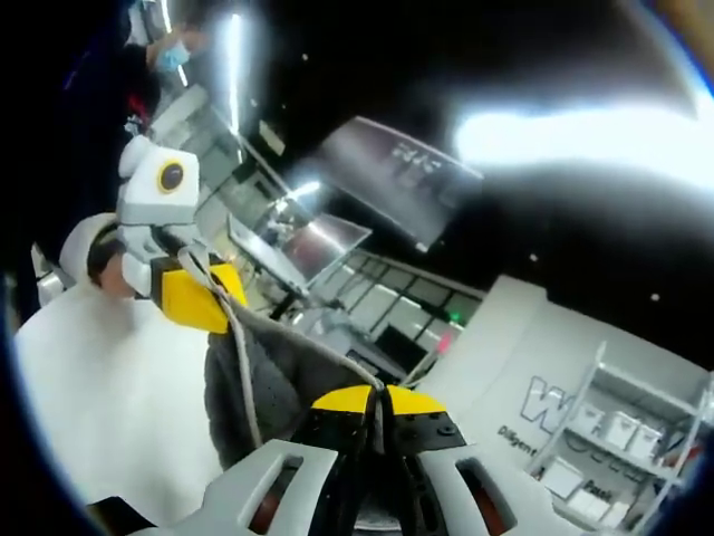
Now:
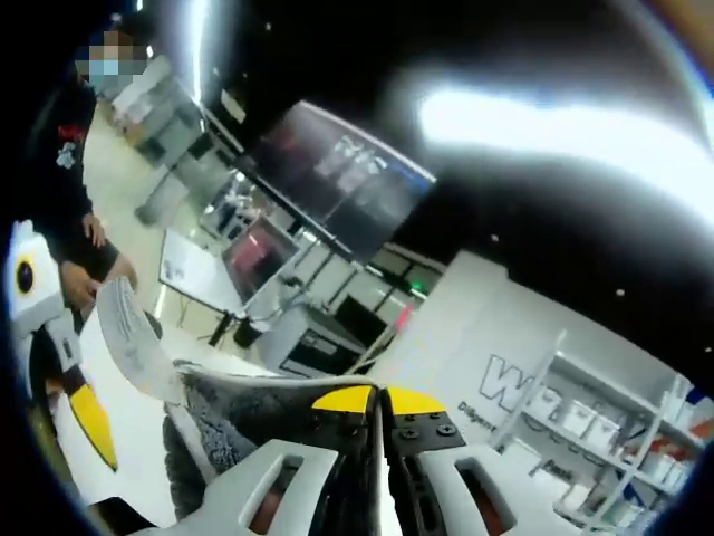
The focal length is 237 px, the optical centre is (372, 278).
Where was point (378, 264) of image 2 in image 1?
[416, 295]
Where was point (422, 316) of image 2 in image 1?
[463, 339]
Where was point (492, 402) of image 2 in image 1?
[533, 424]
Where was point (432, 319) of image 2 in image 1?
[473, 343]
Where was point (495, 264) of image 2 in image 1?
[535, 285]
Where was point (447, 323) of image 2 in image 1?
[489, 346]
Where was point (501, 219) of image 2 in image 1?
[537, 238]
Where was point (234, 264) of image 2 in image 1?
[296, 253]
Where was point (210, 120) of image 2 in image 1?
[248, 150]
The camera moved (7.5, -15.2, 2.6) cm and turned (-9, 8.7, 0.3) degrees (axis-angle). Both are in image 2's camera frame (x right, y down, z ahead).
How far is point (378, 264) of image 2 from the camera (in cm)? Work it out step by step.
Match in image 1: (416, 295)
Lens distortion: small
Corrected for the turn = (416, 295) rotated by (9, -8.7, -0.3) degrees = (379, 258)
Shift in y = 258 − 264 = -6 px, too small to triangulate
Estimated depth ≈ 460.6 cm
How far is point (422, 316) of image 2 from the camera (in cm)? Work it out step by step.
Match in image 1: (463, 339)
Lens distortion: too large to triangulate
Estimated depth ≈ 286.1 cm
